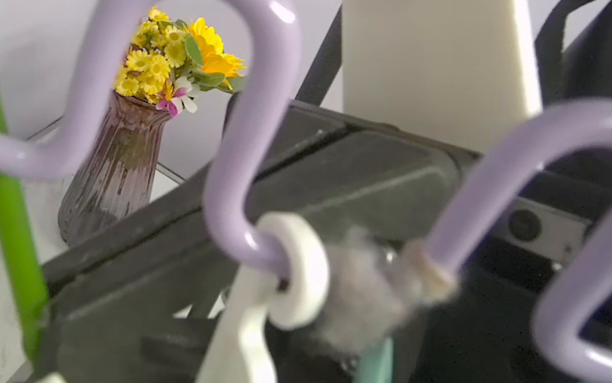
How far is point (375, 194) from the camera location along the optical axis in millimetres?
98

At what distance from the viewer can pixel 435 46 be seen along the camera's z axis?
0.124 m

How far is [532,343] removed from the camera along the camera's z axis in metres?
0.118

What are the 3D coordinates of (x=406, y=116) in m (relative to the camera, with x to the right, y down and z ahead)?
(0.024, -0.019, 0.138)

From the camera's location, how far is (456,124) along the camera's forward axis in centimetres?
13.2

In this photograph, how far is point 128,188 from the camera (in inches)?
20.64

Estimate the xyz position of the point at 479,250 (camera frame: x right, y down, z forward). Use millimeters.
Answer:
(35, 11, 125)

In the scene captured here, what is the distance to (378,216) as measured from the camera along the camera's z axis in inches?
3.91

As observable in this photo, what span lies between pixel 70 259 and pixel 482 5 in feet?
0.312

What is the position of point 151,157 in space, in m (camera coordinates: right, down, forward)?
(-0.166, -0.034, 0.518)

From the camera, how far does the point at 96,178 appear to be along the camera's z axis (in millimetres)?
513

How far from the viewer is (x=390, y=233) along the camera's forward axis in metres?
0.102

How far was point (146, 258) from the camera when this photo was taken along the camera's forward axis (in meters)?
0.082
